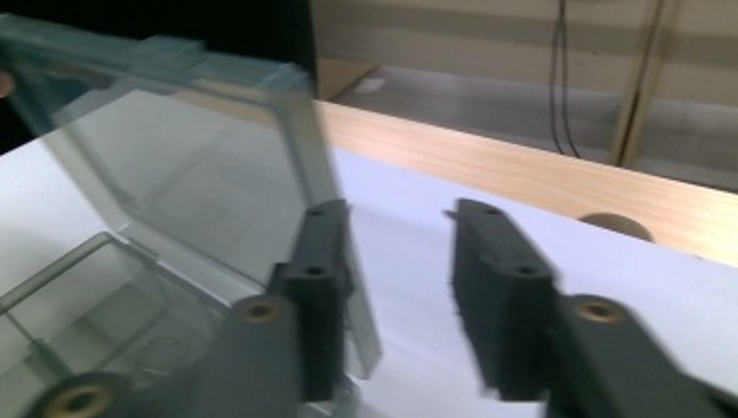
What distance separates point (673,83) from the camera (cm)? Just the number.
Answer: 122.2
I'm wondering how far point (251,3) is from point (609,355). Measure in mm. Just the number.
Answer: 1163
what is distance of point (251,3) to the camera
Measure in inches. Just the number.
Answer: 42.0
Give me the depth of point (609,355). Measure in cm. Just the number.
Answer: 6.3
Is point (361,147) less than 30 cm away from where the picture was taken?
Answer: no
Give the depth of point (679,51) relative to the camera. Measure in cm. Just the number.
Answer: 116.9
